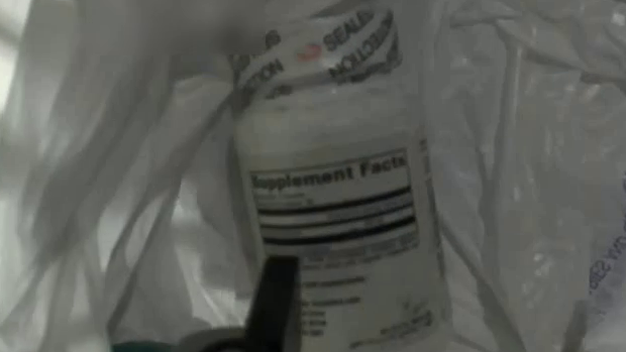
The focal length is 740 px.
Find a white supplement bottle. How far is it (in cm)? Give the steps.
Location: (333, 154)
Endpoints: (259, 247), (435, 213)
Apparent size = √((435 − 259)² + (247 − 213)²) = 179 px
Real size ≈ 4.1 cm
Distance from the camera = focal length × real size ÷ apparent size = 740 × 4.1 ÷ 179 = 16.9 cm
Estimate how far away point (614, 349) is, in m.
0.224
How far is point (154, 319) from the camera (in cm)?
19.6
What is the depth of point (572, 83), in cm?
21.3
